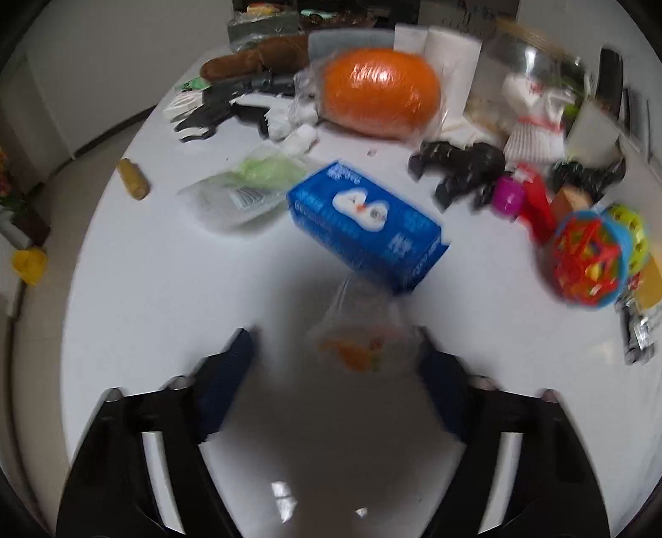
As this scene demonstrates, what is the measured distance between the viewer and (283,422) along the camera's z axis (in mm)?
103

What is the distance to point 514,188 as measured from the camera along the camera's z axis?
0.485 feet

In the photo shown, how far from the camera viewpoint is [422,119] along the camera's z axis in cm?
17.0

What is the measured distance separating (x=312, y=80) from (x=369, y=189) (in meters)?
0.116

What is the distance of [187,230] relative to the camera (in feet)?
0.520

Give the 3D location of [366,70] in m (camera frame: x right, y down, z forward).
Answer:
(0.026, -0.145, 0.147)

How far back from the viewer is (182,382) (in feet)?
0.234

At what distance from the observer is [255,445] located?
0.096m

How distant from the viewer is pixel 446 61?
0.171 metres

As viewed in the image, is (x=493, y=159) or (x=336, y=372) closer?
(x=336, y=372)

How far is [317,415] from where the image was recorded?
105mm

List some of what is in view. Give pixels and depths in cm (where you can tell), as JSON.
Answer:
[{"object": "blue tissue pack", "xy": [365, 221], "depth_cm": 12.5}, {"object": "orange ball", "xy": [381, 93], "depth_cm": 15.4}, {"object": "clear wrapper", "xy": [243, 185]}, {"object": "white marble table", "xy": [163, 288], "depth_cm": 13.7}, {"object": "small clear bag", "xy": [360, 339]}, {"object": "bright plastic rattle", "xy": [591, 259]}]

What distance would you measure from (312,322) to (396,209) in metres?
0.072

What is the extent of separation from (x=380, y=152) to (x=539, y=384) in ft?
0.671

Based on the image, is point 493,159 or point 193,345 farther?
point 493,159

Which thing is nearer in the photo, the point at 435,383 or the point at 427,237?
the point at 435,383

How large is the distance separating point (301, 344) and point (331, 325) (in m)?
0.017

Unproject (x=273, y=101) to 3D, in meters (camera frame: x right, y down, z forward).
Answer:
(-0.054, -0.155, 0.199)
